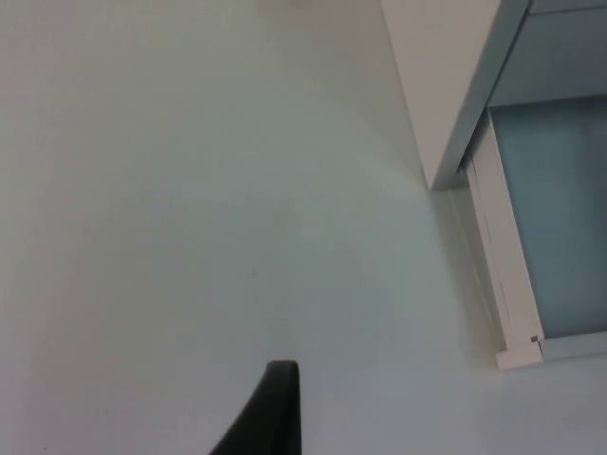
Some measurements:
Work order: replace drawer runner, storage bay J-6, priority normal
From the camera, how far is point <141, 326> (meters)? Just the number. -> 0.411
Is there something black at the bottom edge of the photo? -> Yes, a black shape pokes in at the bottom edge.
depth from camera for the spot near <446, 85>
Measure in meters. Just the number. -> 0.384
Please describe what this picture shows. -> A plain, pale surface fills most of the view, with a white, box-like structure with a blue-grey inside at the right and a dark shape at the bottom.
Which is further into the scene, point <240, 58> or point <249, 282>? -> point <240, 58>
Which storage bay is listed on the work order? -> The work order lists storage bay J-6.
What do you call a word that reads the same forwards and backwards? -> It is called a palindrome.
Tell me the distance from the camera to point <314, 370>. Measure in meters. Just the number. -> 0.397
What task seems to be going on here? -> Possibly opening or closing a drawer
